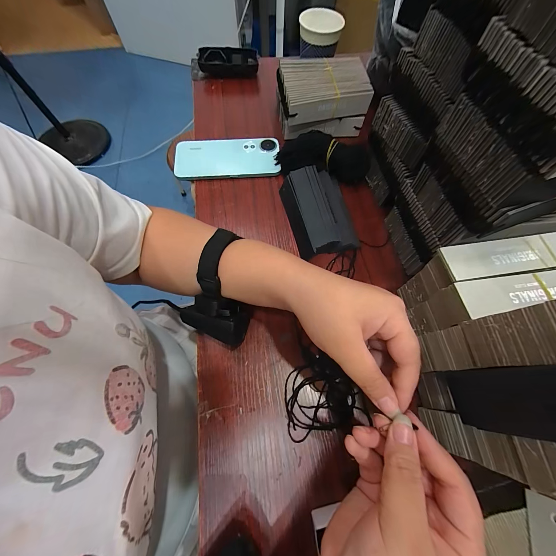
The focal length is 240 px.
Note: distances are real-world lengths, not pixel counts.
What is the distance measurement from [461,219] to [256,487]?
12.35 inches

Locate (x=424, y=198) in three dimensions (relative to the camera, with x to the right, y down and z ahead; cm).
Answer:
(16.2, -8.8, 26.5)

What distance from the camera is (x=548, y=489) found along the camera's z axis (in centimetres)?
13.3

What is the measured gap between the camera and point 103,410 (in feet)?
0.48

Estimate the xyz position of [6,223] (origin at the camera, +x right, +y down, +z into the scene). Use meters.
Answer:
(-0.150, -0.030, 0.133)

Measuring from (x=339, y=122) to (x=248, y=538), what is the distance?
1.721 ft

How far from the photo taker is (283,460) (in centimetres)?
23.2

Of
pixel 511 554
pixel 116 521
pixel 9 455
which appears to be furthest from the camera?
pixel 511 554

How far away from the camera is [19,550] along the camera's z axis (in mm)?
110

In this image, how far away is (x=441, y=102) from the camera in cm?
23.5

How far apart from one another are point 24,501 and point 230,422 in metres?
0.15

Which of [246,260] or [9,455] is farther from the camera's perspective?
[246,260]

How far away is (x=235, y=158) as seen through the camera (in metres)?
0.38

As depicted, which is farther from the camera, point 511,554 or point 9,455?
point 511,554

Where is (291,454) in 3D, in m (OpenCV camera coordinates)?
(0.013, 0.172, 0.234)

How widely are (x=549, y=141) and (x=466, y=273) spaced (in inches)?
3.74

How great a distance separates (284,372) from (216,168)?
12.00 inches

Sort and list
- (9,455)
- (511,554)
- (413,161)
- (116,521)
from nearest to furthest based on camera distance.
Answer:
(9,455) → (116,521) → (511,554) → (413,161)

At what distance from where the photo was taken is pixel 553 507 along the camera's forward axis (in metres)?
0.16

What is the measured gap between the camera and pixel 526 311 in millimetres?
141

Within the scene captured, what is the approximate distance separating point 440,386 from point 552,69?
0.23 m

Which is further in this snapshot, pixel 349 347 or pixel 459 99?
pixel 459 99

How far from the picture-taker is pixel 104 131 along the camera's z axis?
1.43 meters
